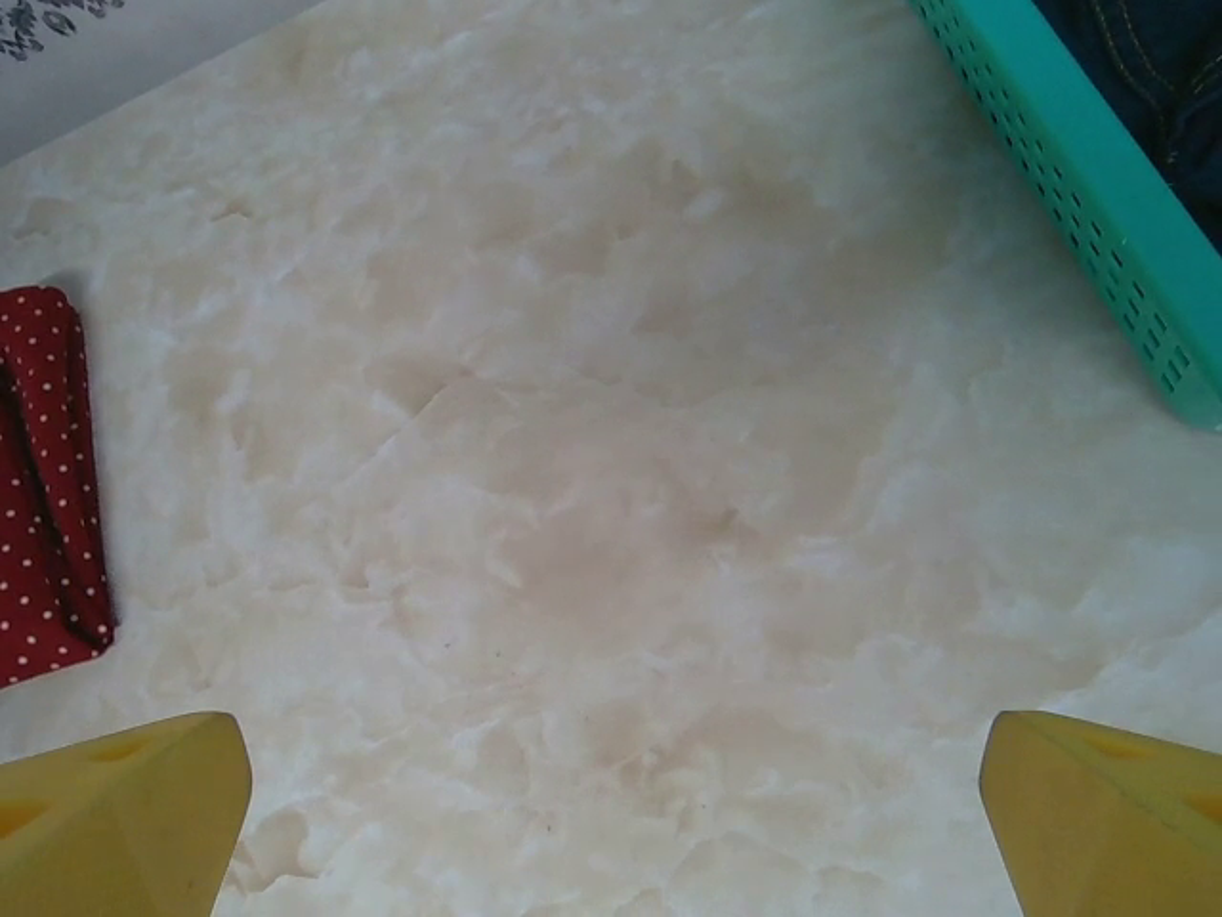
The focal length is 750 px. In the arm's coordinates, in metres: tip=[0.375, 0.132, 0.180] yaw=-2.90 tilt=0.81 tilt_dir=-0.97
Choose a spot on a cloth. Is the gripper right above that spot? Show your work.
Cloth: at (58, 616)
Going straight down, the gripper lands at: (788, 713)
Gap right in the image ≈ -0.324 m
Gap up in the image ≈ 0.040 m
Image right, in the arm's axes = (cos(yaw), sin(yaw)) = (cos(-2.90), sin(-2.90)) = (-0.971, -0.239)
Image up, in the arm's axes = (-sin(yaw), cos(yaw)) = (0.239, -0.971)
Move = gap right × image right + gap up × image up = -0.324 × (-0.971, -0.239) + 0.040 × (0.239, -0.971) = (0.324, 0.039) m
Goal = tip + move = (0.375, 0.132) + (0.324, 0.039) = (0.699, 0.171) m
Length of the move = √(0.324² + 0.039²) = 0.326 m
Lined up (within 0.02 m)? 0.326 ≥ 0.02, so no
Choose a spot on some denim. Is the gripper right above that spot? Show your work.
Denim: at (1152, 52)
Going straight down, the gripper lands at: (788, 713)
Gap right in the image ≈ 0.130 m
Gap up in the image ≈ 0.198 m
Image right, in the arm's axes = (cos(yaw), sin(yaw)) = (cos(-2.90), sin(-2.90)) = (-0.971, -0.239)
Image up, in the arm's axes = (-sin(yaw), cos(yaw)) = (0.239, -0.971)
Move = gap right × image right + gap up × image up = 0.130 × (-0.971, -0.239) + 0.198 × (0.239, -0.971) = (-0.079, -0.223) m
Goal = tip + move = (0.375, 0.132) + (-0.079, -0.223) = (0.296, -0.091) m
Length of the move = √((-0.079)² + (-0.223)²) = 0.237 m
Lined up (within 0.02 m)? 0.237 ≥ 0.02, so no
